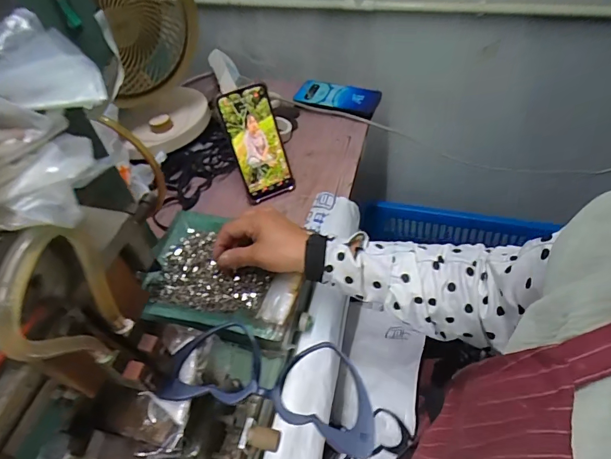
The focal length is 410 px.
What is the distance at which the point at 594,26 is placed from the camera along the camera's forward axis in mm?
978

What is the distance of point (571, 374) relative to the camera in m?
0.228

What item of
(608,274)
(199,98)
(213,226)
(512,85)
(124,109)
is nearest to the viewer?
(608,274)

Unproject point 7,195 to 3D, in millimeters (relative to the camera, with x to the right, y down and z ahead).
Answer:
(-107, -12, 147)

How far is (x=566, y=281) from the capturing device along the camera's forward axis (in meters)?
0.259

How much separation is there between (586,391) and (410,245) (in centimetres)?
22.6

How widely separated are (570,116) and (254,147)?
908mm

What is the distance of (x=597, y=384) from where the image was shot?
0.217 meters

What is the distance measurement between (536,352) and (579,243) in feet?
0.273

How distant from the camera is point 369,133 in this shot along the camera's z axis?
0.780 m

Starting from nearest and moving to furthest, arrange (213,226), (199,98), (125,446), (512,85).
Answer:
(125,446) → (213,226) → (199,98) → (512,85)

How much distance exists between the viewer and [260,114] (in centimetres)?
60.3

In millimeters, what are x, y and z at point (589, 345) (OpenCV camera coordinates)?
(158, 64, 228)

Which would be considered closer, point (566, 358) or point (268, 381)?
point (566, 358)

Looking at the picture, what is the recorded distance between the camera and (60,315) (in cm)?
20.3

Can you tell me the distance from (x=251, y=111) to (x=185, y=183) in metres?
0.187

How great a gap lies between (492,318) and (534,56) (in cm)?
79.1

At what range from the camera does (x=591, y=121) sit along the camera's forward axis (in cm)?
109.0

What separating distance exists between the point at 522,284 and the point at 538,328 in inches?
3.20

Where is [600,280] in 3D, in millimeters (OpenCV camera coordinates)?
(167, 29, 231)

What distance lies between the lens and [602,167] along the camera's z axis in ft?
3.802

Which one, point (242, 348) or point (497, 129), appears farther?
point (497, 129)
